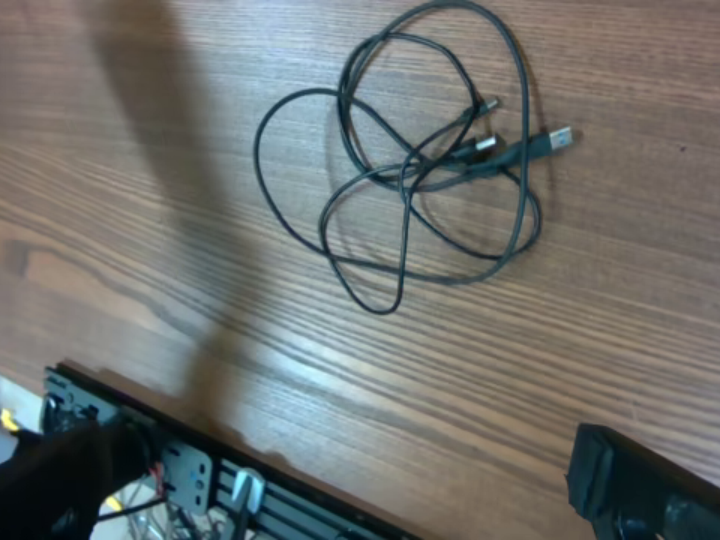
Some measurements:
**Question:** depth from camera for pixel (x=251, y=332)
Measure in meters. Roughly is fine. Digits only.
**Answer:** 0.43

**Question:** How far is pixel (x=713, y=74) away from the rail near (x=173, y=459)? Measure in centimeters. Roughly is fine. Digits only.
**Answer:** 50

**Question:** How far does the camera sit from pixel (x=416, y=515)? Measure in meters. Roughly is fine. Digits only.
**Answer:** 0.39

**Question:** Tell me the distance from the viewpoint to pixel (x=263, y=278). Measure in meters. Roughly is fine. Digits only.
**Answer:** 0.42

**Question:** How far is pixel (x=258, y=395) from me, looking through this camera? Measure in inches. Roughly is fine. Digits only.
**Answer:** 17

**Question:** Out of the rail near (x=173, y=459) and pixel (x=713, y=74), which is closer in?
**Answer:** pixel (x=713, y=74)

